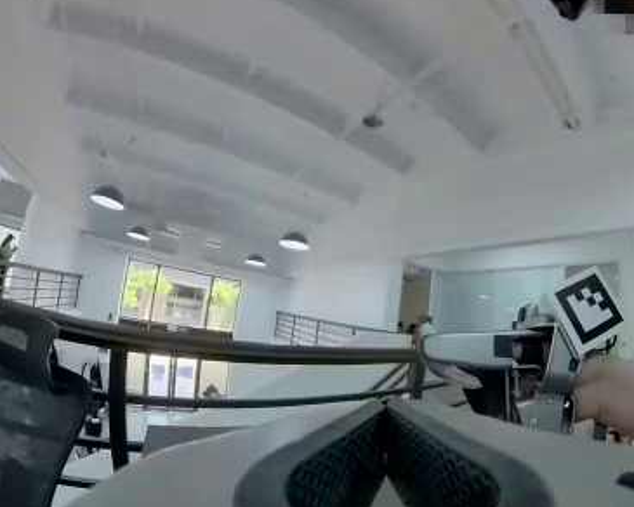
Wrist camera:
Query: Compute the depth of point [219, 391] in camera coordinates.
Result: 25.6 ft from the camera.
Query: Which of the railing at [178, 337] and point [197, 329] is at the greater distance from the camera?
Result: It would be point [197, 329].
Query: Distance of point [297, 91] from the lens?
Result: Somewhere near 10.6 ft.
Query: Which object has the greater depth, point [598, 73] or point [235, 70]?
Result: Point [235, 70] is the more distant one.
Query: How far back from the lens is point [374, 157]?
Result: Close to 12.7 ft.
Query: how far between point [598, 73] and the railing at [178, 337]
Result: Straight line: 11.7 ft.
